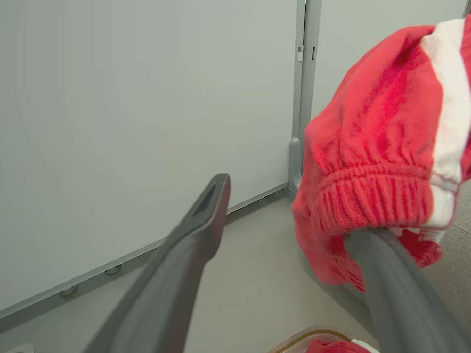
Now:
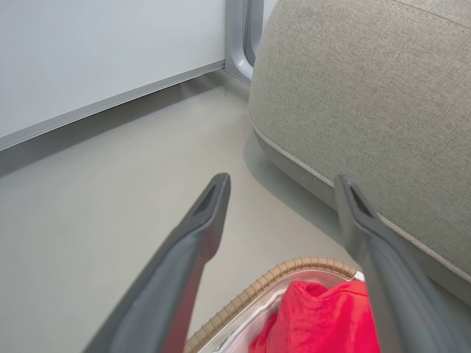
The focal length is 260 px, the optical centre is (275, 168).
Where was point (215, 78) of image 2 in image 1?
[282, 192]
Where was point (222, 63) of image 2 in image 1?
[287, 183]
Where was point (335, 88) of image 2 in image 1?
hidden
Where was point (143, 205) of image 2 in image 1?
[231, 284]
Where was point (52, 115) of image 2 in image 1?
hidden
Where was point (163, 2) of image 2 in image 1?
[252, 158]
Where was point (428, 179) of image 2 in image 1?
hidden
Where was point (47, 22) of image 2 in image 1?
[195, 178]
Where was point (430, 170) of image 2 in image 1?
hidden
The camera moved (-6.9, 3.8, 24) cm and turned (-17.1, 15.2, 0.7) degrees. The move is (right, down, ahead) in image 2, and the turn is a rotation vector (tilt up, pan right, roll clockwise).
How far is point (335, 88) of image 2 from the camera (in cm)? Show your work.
In image 1: hidden, so can't triangulate
Estimated depth: about 27.4 cm
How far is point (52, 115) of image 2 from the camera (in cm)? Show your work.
In image 1: hidden, so can't triangulate
Estimated depth: about 38.9 cm
